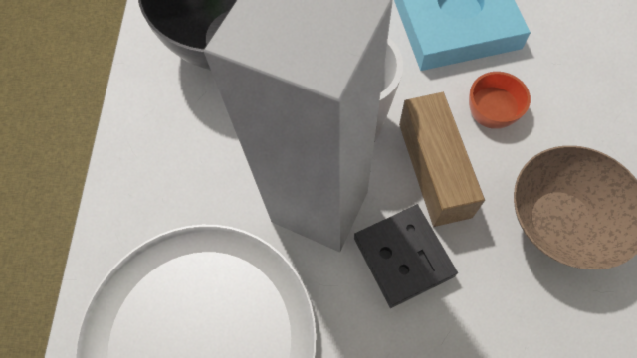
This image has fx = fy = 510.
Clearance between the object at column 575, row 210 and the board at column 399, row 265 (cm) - 6.1 cm
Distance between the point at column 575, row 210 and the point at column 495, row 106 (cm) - 12.0 cm
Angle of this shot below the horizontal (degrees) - 67°
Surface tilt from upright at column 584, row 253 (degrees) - 41°
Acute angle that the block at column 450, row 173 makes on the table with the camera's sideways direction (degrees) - 77°
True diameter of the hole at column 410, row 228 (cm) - 0.7 cm
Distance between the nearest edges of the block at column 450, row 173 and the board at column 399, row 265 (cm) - 0.6 cm
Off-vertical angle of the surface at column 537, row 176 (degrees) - 37°
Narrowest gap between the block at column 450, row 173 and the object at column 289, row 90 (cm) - 4.7 cm
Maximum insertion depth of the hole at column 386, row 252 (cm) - 1.0 cm
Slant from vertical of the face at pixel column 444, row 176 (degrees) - 90°
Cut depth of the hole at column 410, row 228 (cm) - 0.4 cm
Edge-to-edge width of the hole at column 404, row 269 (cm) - 0.9 cm
